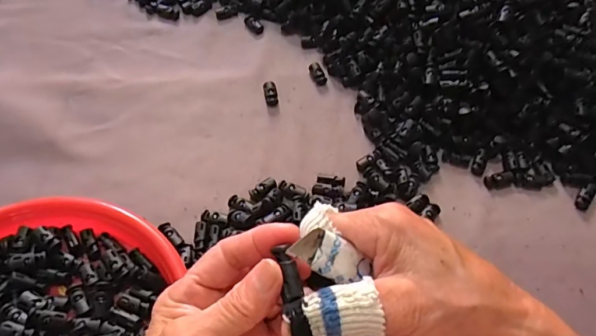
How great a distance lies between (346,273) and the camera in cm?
21.2

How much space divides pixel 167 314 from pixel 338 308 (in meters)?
0.084

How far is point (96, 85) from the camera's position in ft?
1.563

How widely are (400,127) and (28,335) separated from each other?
368mm

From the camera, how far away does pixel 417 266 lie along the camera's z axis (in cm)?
19.5

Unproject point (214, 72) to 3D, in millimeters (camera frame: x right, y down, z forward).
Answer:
(-96, -109, 492)

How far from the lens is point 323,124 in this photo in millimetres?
464

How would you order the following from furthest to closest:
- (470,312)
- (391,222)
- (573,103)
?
1. (573,103)
2. (391,222)
3. (470,312)

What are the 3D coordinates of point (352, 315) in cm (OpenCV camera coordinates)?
(2.4, 6.5, 18.8)

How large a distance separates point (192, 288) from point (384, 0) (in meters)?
0.407

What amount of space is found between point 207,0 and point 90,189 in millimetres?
290

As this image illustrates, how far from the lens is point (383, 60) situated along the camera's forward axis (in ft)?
1.592

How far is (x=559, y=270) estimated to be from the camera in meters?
0.384

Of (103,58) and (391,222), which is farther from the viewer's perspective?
(103,58)

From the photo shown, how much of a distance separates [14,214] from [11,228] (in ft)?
0.040

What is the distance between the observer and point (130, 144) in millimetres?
446

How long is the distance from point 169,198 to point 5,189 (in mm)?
153

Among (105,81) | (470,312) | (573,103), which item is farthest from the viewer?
(105,81)

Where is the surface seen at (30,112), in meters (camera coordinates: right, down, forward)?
(-0.279, -0.058, 0.449)

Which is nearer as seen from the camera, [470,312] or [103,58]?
[470,312]

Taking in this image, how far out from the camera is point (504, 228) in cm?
40.5

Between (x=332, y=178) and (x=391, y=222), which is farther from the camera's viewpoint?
(x=332, y=178)

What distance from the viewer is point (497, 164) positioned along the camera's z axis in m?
0.444
